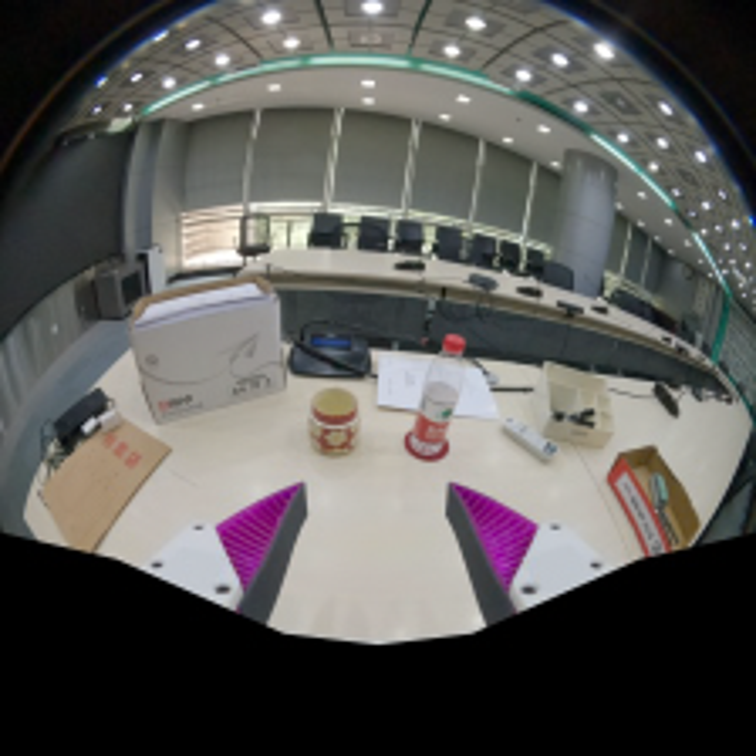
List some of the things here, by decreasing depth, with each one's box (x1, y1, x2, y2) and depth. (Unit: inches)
- black office chair: [526, 250, 543, 280]; 205.7 in
- black office chair: [500, 240, 520, 273]; 202.0 in
- black office chair: [469, 233, 496, 270]; 188.4 in
- black office chair: [392, 219, 425, 253]; 182.8 in
- black office chair: [432, 226, 462, 263]; 179.7 in
- black office chair: [236, 213, 270, 267]; 162.6 in
- black office chair: [307, 213, 344, 250]; 162.2 in
- black office chair: [358, 216, 388, 250]; 161.4 in
- black office chair: [540, 260, 574, 290]; 116.2 in
- white paper sheet: [378, 354, 500, 418]; 28.9 in
- beige open box: [533, 361, 614, 446]; 25.0 in
- white remote control: [503, 418, 560, 462]; 21.1 in
- white paper sheet: [135, 284, 267, 327]; 19.1 in
- white cardboard box: [128, 277, 287, 425]; 18.7 in
- plastic bottle: [405, 334, 466, 462]; 17.2 in

